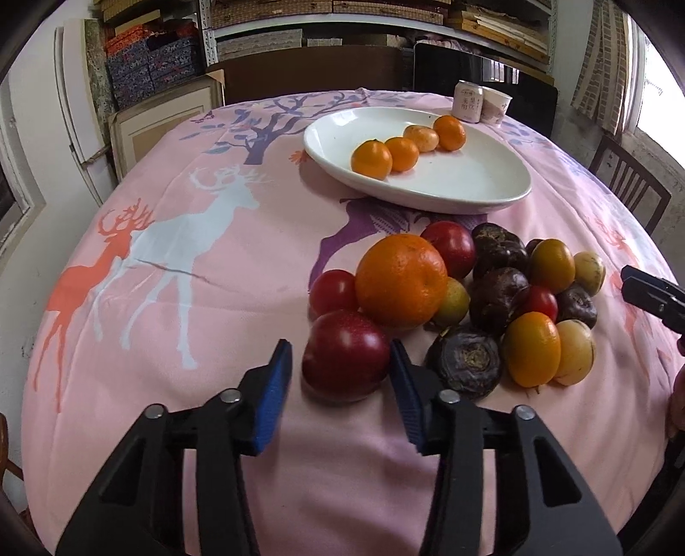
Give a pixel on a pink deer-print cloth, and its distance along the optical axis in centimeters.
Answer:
(206,274), 16.7 centimeters

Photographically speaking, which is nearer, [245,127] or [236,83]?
[245,127]

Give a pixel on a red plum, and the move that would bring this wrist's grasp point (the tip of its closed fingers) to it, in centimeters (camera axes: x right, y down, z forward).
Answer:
[346,362], offset (0.3, -0.4, -3.2)

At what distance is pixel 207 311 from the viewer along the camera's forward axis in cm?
14.8

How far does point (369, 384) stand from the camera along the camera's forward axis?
0.339 ft

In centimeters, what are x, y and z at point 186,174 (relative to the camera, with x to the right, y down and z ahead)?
(-18.3, -12.9, 26.0)

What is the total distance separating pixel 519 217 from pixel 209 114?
0.649 meters

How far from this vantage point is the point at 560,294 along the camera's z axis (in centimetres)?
13.2

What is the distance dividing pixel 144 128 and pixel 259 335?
4.447 feet

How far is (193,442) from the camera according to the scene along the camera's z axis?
6.1 cm

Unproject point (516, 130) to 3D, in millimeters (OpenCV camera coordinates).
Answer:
(404, -346, 424)

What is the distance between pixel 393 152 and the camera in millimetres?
224

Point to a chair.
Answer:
(629, 184)

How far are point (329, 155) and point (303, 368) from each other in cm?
23.0

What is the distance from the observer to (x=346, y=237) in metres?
0.193

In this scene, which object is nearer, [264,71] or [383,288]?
[383,288]

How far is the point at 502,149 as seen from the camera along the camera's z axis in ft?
0.859

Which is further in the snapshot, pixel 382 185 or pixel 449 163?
pixel 449 163

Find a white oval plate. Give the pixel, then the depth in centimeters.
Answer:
(471, 180), 24.5 centimeters

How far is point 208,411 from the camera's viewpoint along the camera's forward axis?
0.216 ft

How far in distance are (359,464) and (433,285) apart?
87 mm

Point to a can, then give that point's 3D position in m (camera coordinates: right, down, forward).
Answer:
(467, 102), at (0.265, -0.371, 0.402)
